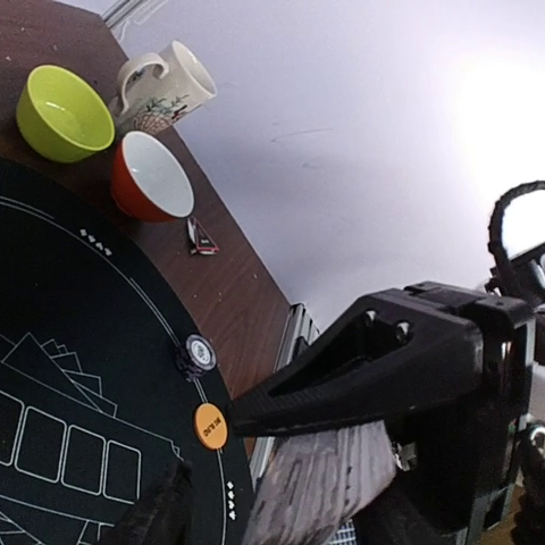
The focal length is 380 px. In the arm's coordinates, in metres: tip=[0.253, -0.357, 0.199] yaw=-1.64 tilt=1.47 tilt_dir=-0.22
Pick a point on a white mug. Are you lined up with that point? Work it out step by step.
White mug: at (166, 84)
Spot straight below the gripper: (273, 479)
Offset right in the image: about -0.121 m
Offset up in the image: about 0.411 m
Image right, in the arm's axes = (cos(yaw), sin(yaw)) = (cos(-1.64), sin(-1.64)) = (-0.069, -0.998)
Image up, in the arm's axes = (-sin(yaw), cos(yaw)) = (0.998, -0.069)
Move = offset right * image right + offset up * image up = -0.121 * (-0.069, -0.998) + 0.411 * (0.998, -0.069) = (0.419, 0.092) m
Goal = tip + move = (0.253, -0.357) + (0.419, 0.092) = (0.672, -0.265) m
Length of the move = sqrt(0.419^2 + 0.092^2) = 0.429 m
Lined up (within 0.02 m)? 0.429 >= 0.02, so no
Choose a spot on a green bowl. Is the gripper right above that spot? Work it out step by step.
Green bowl: at (63, 118)
Spot straight below the gripper: (273, 479)
Offset right in the image: about -0.167 m
Offset up in the image: about 0.336 m
Image right, in the arm's axes = (cos(yaw), sin(yaw)) = (cos(-1.64), sin(-1.64)) = (-0.069, -0.998)
Image up, in the arm's axes = (-sin(yaw), cos(yaw)) = (0.998, -0.069)
Move = offset right * image right + offset up * image up = -0.167 * (-0.069, -0.998) + 0.336 * (0.998, -0.069) = (0.347, 0.143) m
Goal = tip + move = (0.253, -0.357) + (0.347, 0.143) = (0.600, -0.214) m
Length of the move = sqrt(0.347^2 + 0.143^2) = 0.375 m
Lined up (within 0.02 m)? 0.375 >= 0.02, so no
